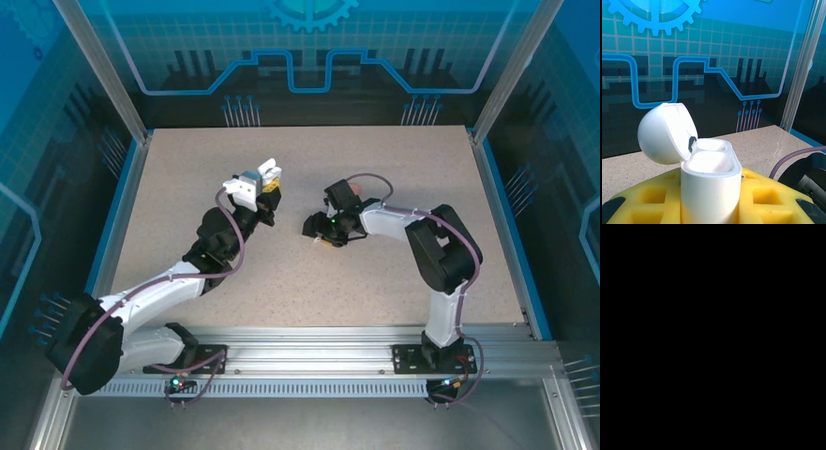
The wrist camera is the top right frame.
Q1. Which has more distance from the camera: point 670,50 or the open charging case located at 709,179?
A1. My answer is point 670,50.

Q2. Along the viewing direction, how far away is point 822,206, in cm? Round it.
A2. 18 centimetres, roughly.

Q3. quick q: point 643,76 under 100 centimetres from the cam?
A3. Yep

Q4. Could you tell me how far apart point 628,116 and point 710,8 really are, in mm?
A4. About 389 millimetres.

